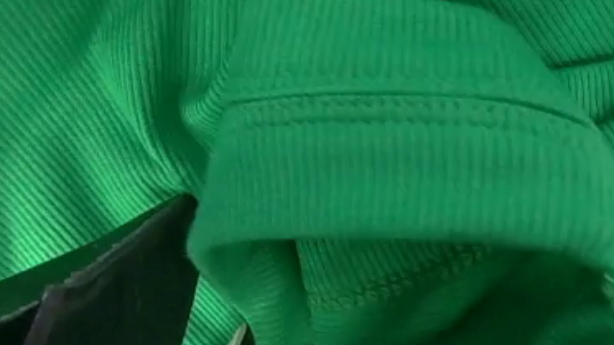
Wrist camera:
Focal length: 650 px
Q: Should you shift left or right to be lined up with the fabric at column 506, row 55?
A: right
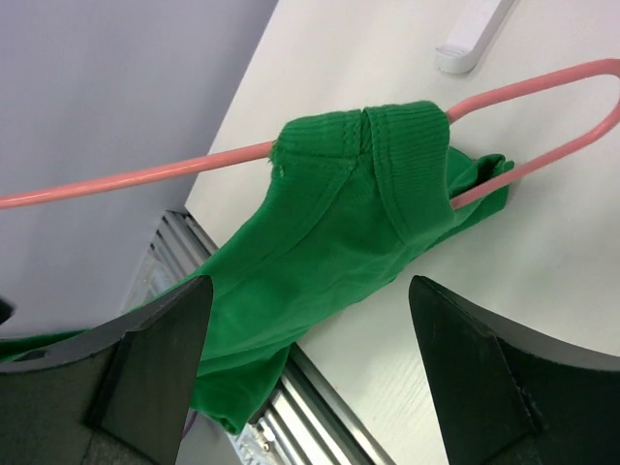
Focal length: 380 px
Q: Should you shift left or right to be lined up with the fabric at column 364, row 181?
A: right
